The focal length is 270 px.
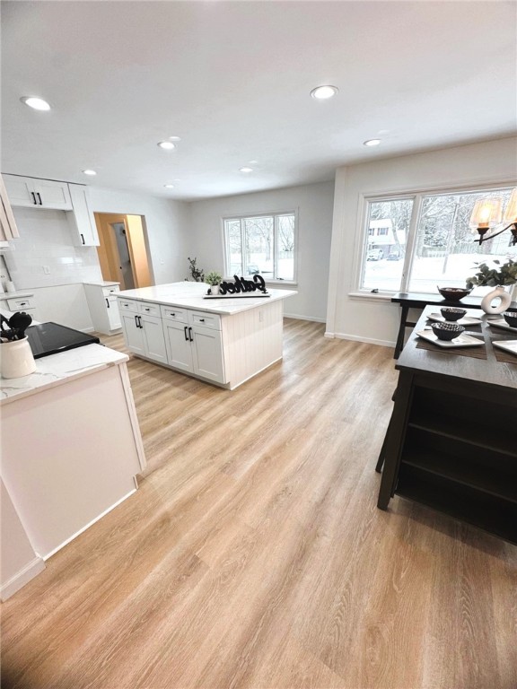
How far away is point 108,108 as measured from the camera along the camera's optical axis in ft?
6.82

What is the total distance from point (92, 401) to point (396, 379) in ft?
9.50

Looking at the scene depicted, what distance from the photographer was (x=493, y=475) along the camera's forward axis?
1.33 metres

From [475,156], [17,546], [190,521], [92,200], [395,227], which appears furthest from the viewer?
[92,200]

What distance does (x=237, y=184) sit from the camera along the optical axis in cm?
471

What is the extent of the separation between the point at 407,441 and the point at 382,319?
280cm

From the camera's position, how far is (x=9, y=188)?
3662 millimetres

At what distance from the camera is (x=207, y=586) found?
123cm

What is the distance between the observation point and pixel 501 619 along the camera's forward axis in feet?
3.59

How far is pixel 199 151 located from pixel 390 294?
10.0 feet

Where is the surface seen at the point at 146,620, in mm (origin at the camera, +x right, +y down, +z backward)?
(-460, 1137, -1116)

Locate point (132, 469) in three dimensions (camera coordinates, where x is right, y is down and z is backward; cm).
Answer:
(-78, 77, -167)

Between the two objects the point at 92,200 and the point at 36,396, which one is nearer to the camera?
the point at 36,396

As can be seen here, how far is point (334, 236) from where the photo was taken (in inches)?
159

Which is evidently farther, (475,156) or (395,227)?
(395,227)

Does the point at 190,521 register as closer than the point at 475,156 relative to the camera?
Yes

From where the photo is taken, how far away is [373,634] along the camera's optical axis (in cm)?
106

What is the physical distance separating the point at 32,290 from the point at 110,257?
3127 mm

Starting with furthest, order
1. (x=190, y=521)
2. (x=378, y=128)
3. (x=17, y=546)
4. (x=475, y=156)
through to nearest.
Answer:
(x=475, y=156)
(x=378, y=128)
(x=190, y=521)
(x=17, y=546)

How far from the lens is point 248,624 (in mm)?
1097

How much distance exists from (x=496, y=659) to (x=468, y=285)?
2.94 m

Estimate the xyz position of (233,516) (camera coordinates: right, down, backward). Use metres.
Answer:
(-0.14, 0.98, -1.55)

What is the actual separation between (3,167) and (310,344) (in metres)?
4.63
